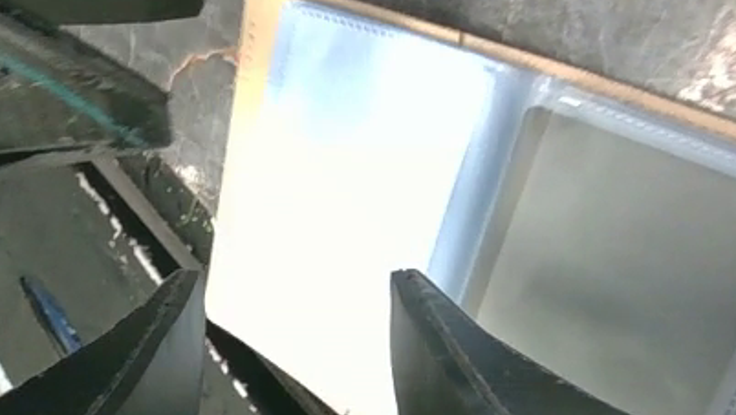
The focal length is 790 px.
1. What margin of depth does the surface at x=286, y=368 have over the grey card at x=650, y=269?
About 6.6 centimeters.
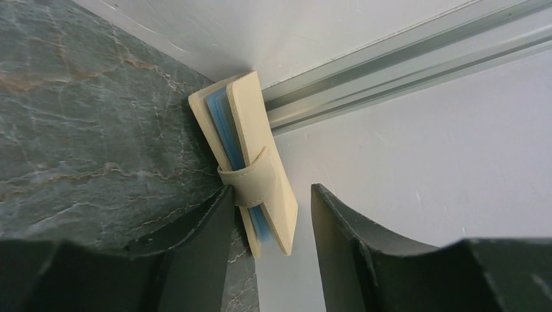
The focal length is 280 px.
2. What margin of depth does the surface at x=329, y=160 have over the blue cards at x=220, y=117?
About 7.2 centimeters.
